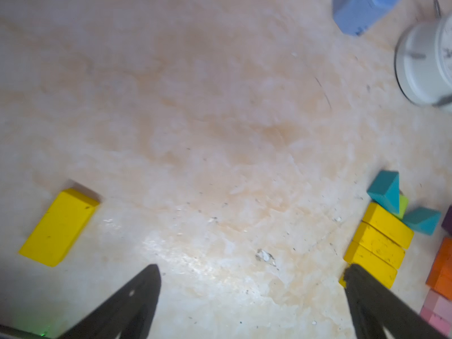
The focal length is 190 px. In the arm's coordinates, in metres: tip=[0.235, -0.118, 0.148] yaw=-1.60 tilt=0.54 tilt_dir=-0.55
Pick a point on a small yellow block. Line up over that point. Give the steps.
Small yellow block: pixel (52, 239)
Going straight down, the gripper lands at: (218, 212)
Error right in the picture ≈ -0.151 m
Error up in the picture ≈ -0.010 m
Picture right, in the arm's axes = (cos(yaw), sin(yaw)) = (cos(-1.60), sin(-1.60)) = (-0.029, -1.000)
Picture up, in the arm's axes = (-sin(yaw), cos(yaw)) = (1.000, -0.029)
Move = error right × picture right + error up × picture up = -0.151 × (-0.029, -1.000) + (-0.010) × (1.000, -0.029) = (-0.006, 0.151) m
New position = tip + move = (0.235, -0.118) + (-0.006, 0.151) = (0.229, 0.033) m
Distance to move = √((-0.006)² + 0.151²) = 0.151 m
Already lined up (within 0.02 m)? 0.151 ≥ 0.02, so no
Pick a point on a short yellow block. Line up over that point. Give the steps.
Short yellow block: pixel (370, 238)
Going straight down, the gripper lands at: (218, 212)
Error right in the picture ≈ 0.216 m
Error up in the picture ≈ -0.047 m
Picture right, in the arm's axes = (cos(yaw), sin(yaw)) = (cos(-1.60), sin(-1.60)) = (-0.029, -1.000)
Picture up, in the arm's axes = (-sin(yaw), cos(yaw)) = (1.000, -0.029)
Move = error right × picture right + error up × picture up = 0.216 × (-0.029, -1.000) + (-0.047) × (1.000, -0.029) = (-0.053, -0.215) m
New position = tip + move = (0.235, -0.118) + (-0.053, -0.215) = (0.182, -0.333) m
Distance to move = √((-0.053)² + (-0.215)²) = 0.221 m
Already lined up (within 0.02 m)? 0.221 ≥ 0.02, so no
